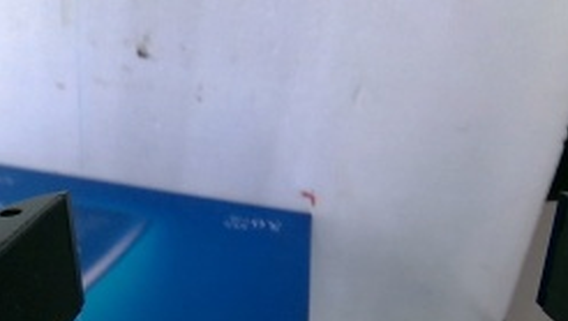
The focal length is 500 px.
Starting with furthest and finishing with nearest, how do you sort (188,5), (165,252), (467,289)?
(467,289) > (188,5) > (165,252)

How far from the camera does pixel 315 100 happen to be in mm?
311

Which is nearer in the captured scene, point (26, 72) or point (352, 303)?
point (26, 72)

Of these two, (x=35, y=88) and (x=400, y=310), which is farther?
(x=400, y=310)

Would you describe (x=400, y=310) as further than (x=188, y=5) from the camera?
Yes

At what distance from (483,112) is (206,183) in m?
0.18

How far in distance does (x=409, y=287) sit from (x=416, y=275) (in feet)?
0.03

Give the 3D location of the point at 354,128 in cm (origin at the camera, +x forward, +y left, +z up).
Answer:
(31.5, -4.3, 1.9)

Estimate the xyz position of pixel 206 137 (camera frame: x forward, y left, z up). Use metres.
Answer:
(0.321, 0.050, 0.014)

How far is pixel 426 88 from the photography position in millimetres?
306

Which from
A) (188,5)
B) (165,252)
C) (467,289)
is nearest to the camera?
(165,252)

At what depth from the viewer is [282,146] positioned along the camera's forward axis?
32.0 centimetres

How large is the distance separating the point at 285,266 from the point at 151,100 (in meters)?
0.14

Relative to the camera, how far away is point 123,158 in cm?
32.8

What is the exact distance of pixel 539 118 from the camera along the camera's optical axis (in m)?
0.31

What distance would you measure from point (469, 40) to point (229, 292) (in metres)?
0.20

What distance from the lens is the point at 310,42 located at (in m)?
0.30

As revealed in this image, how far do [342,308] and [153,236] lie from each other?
0.15 metres

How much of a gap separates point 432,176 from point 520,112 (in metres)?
0.06

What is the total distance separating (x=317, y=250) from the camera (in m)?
0.34

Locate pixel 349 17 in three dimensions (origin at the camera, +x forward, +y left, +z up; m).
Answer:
(0.297, -0.037, 0.082)

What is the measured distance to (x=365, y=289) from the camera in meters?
0.35

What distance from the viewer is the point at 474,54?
0.980ft
